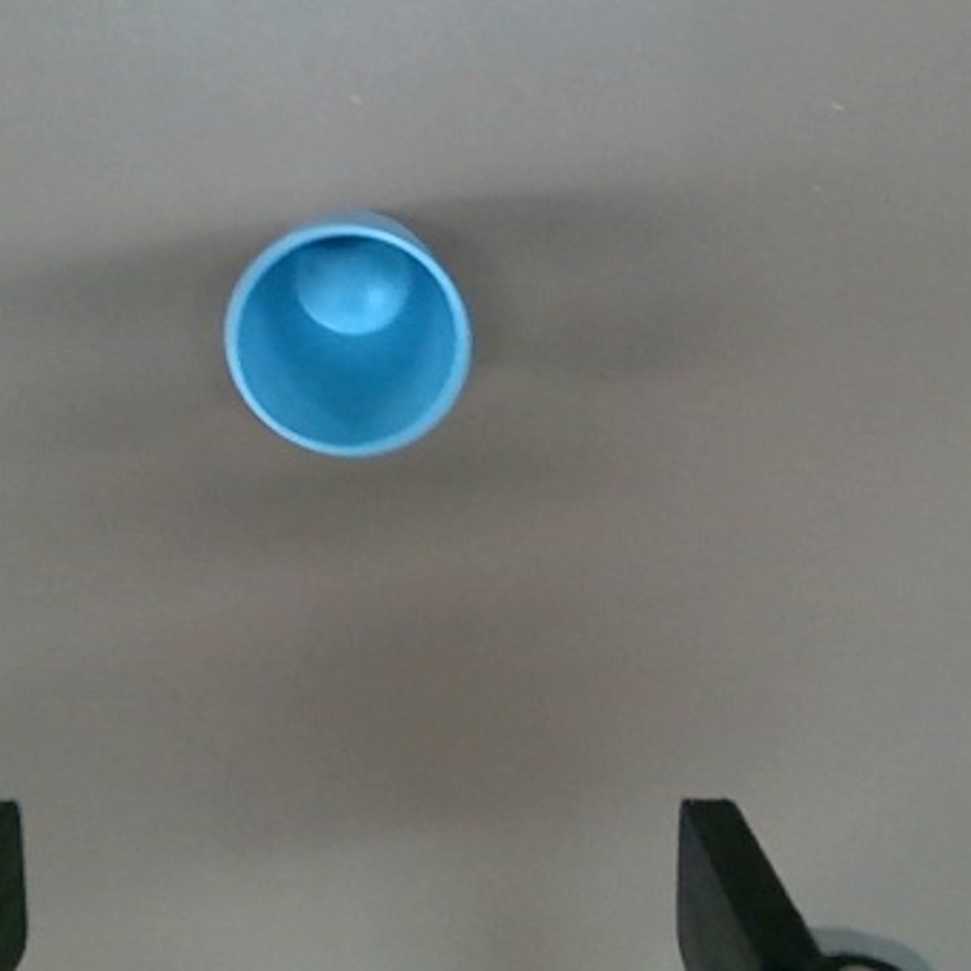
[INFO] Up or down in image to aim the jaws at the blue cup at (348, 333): up
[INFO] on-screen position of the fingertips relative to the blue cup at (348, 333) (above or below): below
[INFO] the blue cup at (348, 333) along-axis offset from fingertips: 0.305 metres
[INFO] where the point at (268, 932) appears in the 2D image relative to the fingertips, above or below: below
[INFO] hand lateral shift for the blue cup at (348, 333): 0.022 metres to the left
